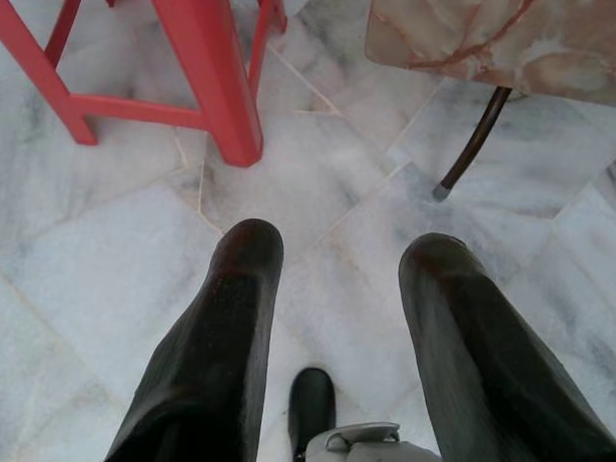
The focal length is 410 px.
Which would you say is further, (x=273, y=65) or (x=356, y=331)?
(x=273, y=65)

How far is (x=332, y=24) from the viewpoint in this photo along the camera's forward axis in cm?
82.1

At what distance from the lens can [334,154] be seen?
74.1cm

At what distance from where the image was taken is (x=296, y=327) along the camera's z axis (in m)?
0.656

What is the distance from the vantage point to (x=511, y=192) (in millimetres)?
735

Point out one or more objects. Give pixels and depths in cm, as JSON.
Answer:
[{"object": "marble floor", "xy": [108, 296], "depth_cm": 66.3}]

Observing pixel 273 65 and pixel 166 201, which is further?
pixel 273 65

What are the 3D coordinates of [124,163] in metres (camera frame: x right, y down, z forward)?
(-0.325, -0.119, 0.724)

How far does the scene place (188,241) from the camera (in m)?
0.689

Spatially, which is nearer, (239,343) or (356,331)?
(239,343)

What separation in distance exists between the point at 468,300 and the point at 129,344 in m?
0.672

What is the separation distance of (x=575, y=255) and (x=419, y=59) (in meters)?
0.476

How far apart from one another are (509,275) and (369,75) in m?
0.450

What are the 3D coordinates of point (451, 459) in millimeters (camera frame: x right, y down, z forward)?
(26, 42, 75)

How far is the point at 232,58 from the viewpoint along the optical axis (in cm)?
52.5

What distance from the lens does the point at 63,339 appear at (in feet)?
2.114

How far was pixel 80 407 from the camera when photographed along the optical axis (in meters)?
0.618

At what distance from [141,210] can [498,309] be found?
0.709 m
